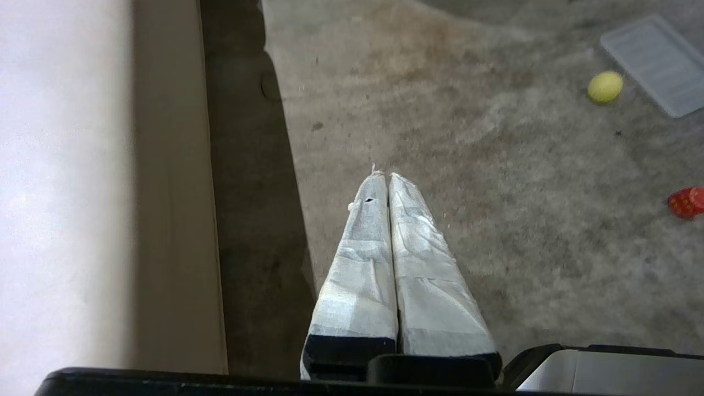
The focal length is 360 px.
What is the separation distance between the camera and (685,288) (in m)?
0.668

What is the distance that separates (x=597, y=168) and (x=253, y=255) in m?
0.743

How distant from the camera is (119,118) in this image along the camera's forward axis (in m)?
0.315

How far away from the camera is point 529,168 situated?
0.761 m

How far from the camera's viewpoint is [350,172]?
76.2 centimetres

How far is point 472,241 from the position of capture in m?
0.705

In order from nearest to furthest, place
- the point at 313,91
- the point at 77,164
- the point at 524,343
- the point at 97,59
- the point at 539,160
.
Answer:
the point at 77,164 < the point at 97,59 < the point at 524,343 < the point at 539,160 < the point at 313,91

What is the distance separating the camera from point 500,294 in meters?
0.668

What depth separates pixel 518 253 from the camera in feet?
2.280

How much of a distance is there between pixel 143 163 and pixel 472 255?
0.581m

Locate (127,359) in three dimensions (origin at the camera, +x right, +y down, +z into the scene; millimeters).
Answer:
(-160, 111, 252)

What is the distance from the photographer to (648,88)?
0.833 meters

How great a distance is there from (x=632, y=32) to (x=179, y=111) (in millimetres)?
1079

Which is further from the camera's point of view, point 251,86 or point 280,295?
point 251,86

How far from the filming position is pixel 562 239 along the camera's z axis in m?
0.704

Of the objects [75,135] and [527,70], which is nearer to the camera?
[75,135]

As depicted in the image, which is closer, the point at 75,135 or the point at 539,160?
the point at 75,135

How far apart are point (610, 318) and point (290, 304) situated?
0.591 meters

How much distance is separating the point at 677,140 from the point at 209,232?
38.53 inches

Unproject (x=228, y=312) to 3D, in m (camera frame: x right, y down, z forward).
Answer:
(-0.228, 0.201, 0.656)

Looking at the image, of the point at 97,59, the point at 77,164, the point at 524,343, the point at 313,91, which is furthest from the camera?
the point at 313,91

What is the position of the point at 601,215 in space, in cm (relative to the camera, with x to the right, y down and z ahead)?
(50.8, 2.3, 72.1)

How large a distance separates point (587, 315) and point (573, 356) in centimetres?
31.5
